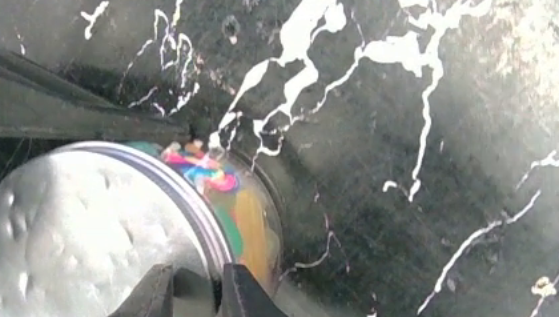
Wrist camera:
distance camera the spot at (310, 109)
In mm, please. 203 mm
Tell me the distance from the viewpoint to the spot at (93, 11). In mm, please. 220 mm
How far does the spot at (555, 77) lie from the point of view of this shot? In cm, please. 18.3 cm
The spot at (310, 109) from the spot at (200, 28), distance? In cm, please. 5.0 cm
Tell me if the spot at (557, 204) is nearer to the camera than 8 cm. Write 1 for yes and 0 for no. 0
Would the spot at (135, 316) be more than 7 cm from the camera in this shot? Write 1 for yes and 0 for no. 1
